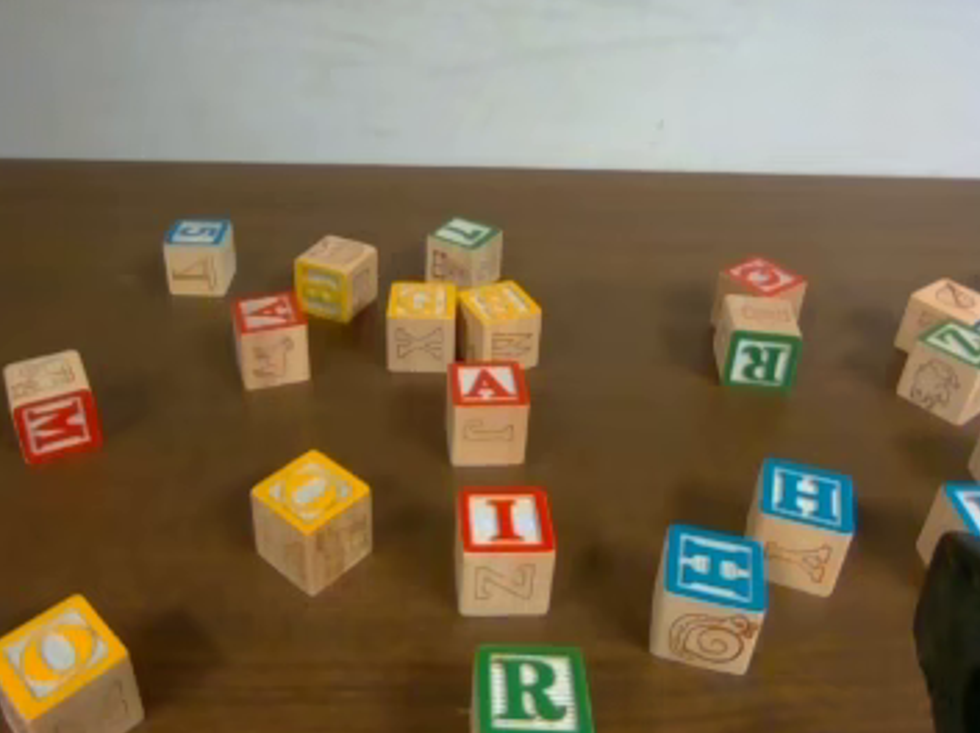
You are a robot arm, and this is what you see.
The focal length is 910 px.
To push the block located at (59, 662) away from the gripper, which side of it should your hand go on, left or right, as seen from the camera?
[A] right
[B] left
Answer: [A]
Which is horizontally closer to the image's left edge, the block located at (59, 662) or the cube located at (712, 595)?
[A] the cube
[B] the block
Answer: [B]
If the robot was trying to centre the cube located at (712, 595), did its aim overshoot to the left?
[A] yes
[B] no
Answer: [A]
